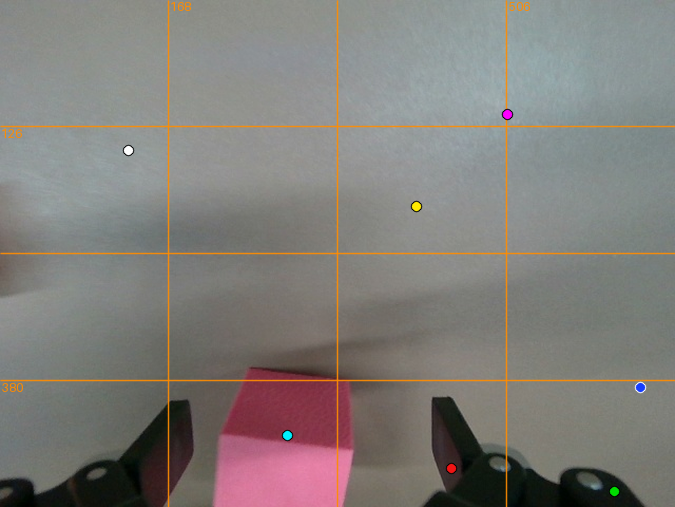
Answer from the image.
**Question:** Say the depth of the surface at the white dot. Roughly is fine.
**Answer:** Its depth is about 8 inches.

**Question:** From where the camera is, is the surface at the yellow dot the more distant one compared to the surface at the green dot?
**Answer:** yes

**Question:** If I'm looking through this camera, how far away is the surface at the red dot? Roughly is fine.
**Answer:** Roughly 5 inches from the viewpoint.

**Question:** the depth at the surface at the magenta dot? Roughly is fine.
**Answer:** Roughly 8 inches from the viewpoint.

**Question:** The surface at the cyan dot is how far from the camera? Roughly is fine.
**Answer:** 7 inches, roughly.

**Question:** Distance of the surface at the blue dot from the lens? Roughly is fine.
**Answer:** I'd say 9 inches.

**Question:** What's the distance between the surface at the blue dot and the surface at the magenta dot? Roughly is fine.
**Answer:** About 7 inches.

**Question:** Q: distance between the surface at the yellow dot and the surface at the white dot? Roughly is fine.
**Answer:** That's roughly 6 inches.

